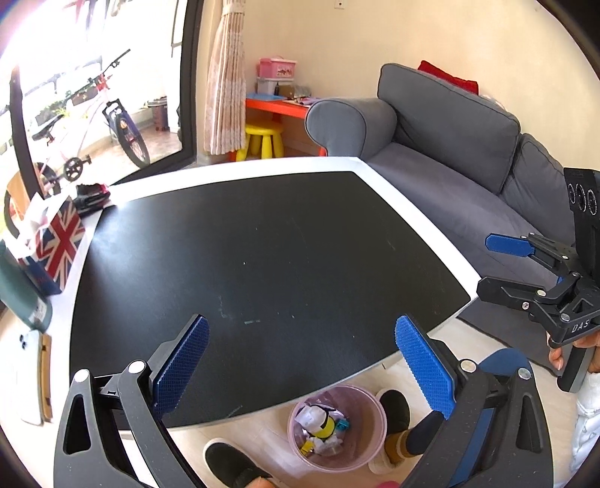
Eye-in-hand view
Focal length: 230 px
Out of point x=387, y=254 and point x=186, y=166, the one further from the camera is point x=186, y=166.
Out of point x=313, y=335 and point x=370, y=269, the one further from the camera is point x=370, y=269.
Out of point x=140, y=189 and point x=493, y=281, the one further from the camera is point x=140, y=189.
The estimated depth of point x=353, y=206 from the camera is 46.8 cm.
